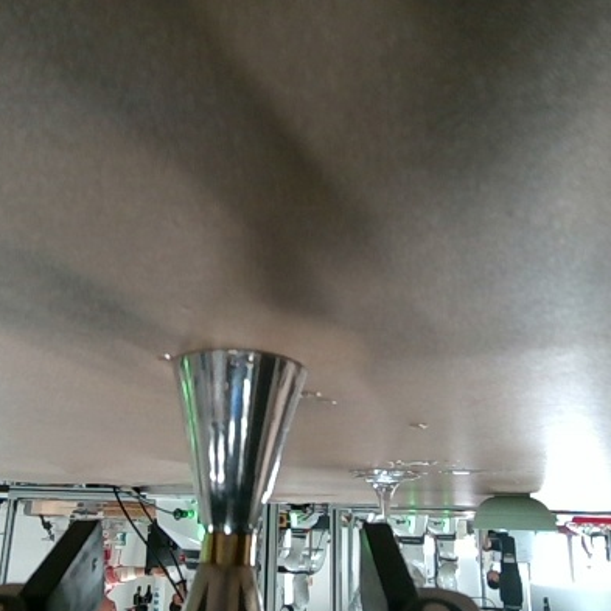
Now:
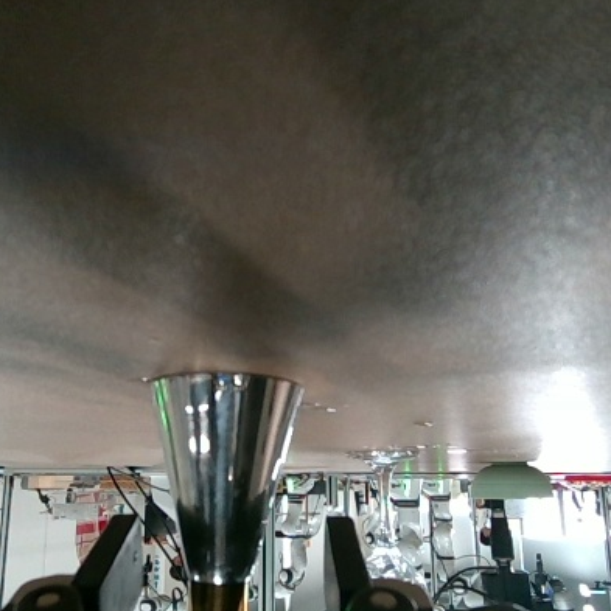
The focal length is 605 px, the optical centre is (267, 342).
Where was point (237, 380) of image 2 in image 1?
[250, 356]
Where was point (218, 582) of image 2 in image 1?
[228, 532]
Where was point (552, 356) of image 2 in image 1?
[521, 336]
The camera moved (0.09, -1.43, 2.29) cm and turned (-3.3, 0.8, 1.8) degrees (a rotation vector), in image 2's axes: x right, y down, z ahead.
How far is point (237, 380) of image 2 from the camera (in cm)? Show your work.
Match in image 1: (250, 356)
Lens distortion: small
With the camera's turn undone = (250, 356) rotated by (3.3, -0.8, -1.8) degrees = (241, 322)
Shift in y = 322 - 380 = -58 px
Pixels from centre = 322 - 342 = -20 px
Depth = (focal length × move down - pixels from centre × move ahead) / shift = (605 × (-1.43) - (-20) × 2.29) / (-58) = (-865.15 - (-45.8)) / (-58) = -819.35 / (-58) = 14.1 cm
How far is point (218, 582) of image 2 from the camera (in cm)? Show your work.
Match in image 1: (228, 532)
Lens distortion: small
With the camera's turn undone = (228, 532) rotated by (3.3, -0.8, -1.8) degrees = (226, 496)
Shift in y = 496 - 582 = -86 px
Pixels from centre = 496 - 342 = 154 px
Depth = (focal length × move down - pixels from centre × move ahead) / shift = (605 × (-1.43) - 154 × 2.29) / (-86) = (-865.15 - 352.66) / (-86) = -1217.81 / (-86) = 14.2 cm
